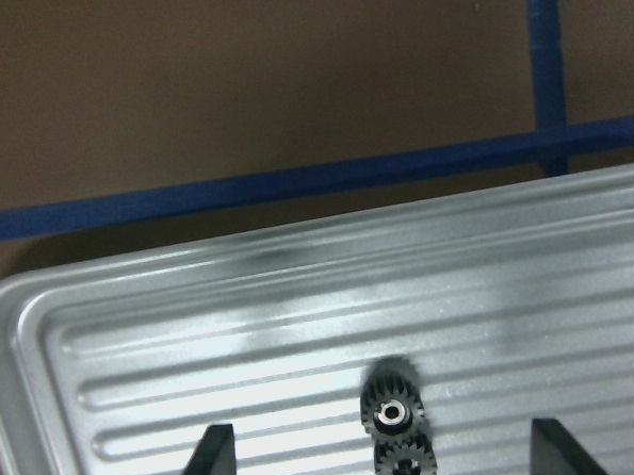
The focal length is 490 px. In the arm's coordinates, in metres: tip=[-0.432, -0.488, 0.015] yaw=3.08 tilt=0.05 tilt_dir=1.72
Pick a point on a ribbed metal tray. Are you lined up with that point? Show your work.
Ribbed metal tray: pixel (526, 295)
Where the gripper would land: (377, 419)
Error right in the image: about 0.053 m
Error up in the image: about 0.041 m
Image right, in the arm's axes = (cos(yaw), sin(yaw)) = (cos(3.08), sin(3.08)) = (-0.998, 0.062)
Image up, in the arm's axes = (-sin(yaw), cos(yaw)) = (-0.062, -0.998)
Move = error right * image right + error up * image up = 0.053 * (-0.998, 0.062) + 0.041 * (-0.062, -0.998) = (-0.055, -0.038) m
Goal = tip + move = (-0.432, -0.488) + (-0.055, -0.038) = (-0.487, -0.526) m
Distance to move = sqrt((-0.055)^2 + (-0.038)^2) = 0.067 m
Lined up (within 0.02 m)? 0.067 >= 0.02, so no
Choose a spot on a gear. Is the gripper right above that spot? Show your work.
Gear: pixel (406, 468)
Where the gripper would land: (377, 419)
Error right in the image: about 0.010 m
Error up in the image: about -0.019 m
Image right, in the arm's axes = (cos(yaw), sin(yaw)) = (cos(3.08), sin(3.08)) = (-0.998, 0.062)
Image up, in the arm's axes = (-sin(yaw), cos(yaw)) = (-0.062, -0.998)
Move = error right * image right + error up * image up = 0.010 * (-0.998, 0.062) + (-0.019) * (-0.062, -0.998) = (-0.009, 0.020) m
Goal = tip + move = (-0.432, -0.488) + (-0.009, 0.020) = (-0.441, -0.468) m
Distance to move = sqrt((-0.009)^2 + 0.020^2) = 0.022 m
Lined up (within 0.02 m)? 0.022 >= 0.02, so no
